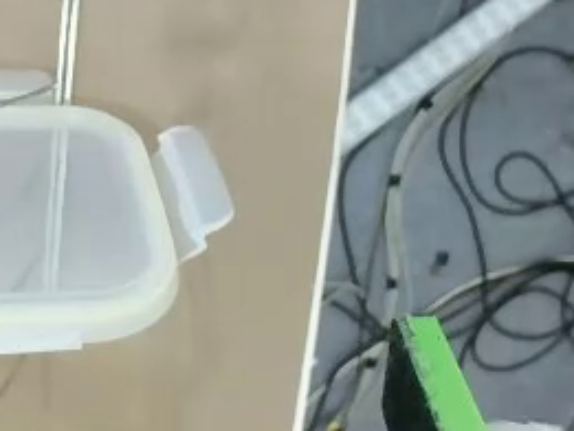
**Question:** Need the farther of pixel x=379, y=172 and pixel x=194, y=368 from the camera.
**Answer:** Pixel x=379, y=172.

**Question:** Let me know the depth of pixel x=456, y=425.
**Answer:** About 11.1 cm.

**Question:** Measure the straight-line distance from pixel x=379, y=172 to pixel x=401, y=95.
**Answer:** About 13.3 cm.

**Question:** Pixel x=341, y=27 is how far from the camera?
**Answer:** About 34.1 cm.

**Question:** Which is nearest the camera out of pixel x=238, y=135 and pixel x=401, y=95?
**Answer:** Pixel x=238, y=135.

